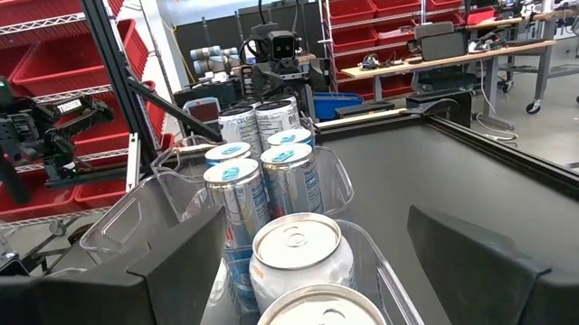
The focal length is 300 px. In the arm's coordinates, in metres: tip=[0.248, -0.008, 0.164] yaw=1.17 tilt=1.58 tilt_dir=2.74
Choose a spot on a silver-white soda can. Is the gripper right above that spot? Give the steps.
Silver-white soda can: at (318, 303)
Spot straight below the gripper: (335, 317)
Gap right in the picture ≈ -0.007 m
Gap up in the picture ≈ 0.008 m
Picture right, in the arm's axes = (cos(yaw), sin(yaw)) = (cos(1.17), sin(1.17)) = (0.390, 0.921)
Picture up, in the arm's axes = (-sin(yaw), cos(yaw)) = (-0.921, 0.390)
Move = gap right × picture right + gap up × picture up = -0.007 × (0.390, 0.921) + 0.008 × (-0.921, 0.390) = (-0.010, -0.003) m
Target = tip + move = (0.248, -0.008) + (-0.010, -0.003) = (0.238, -0.011) m
Length of the move = √((-0.010)² + (-0.003)²) = 0.010 m
Lined up (within 0.02 m)? 0.010 < 0.02, so yes
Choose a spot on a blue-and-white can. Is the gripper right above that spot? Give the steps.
Blue-and-white can: at (288, 161)
Spot straight below the gripper: (335, 317)
Gap right in the picture ≈ -0.020 m
Gap up in the picture ≈ 0.166 m
Picture right, in the arm's axes = (cos(yaw), sin(yaw)) = (cos(1.17), sin(1.17)) = (0.390, 0.921)
Picture up, in the arm's axes = (-sin(yaw), cos(yaw)) = (-0.921, 0.390)
Move = gap right × picture right + gap up × picture up = -0.020 × (0.390, 0.921) + 0.166 × (-0.921, 0.390) = (-0.161, 0.046) m
Target = tip + move = (0.248, -0.008) + (-0.161, 0.046) = (0.087, 0.038) m
Length of the move = √((-0.161)² + 0.046²) = 0.167 m
Lined up (within 0.02 m)? 0.167 ≥ 0.02, so no
